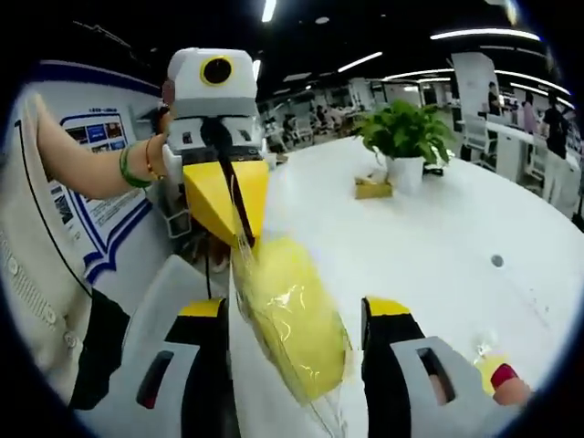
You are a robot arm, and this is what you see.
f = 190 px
- 9cm — is the glossy plastic-wrapped yellow silicone block at x=292, y=315 closer than that to the camera?
- yes
- How far off is the point at x=371, y=152 from whoever took this picture?
- ~112.7cm
- The point at x=303, y=296 and the point at x=331, y=85: how much farther off is the second one?
- ~454.7cm
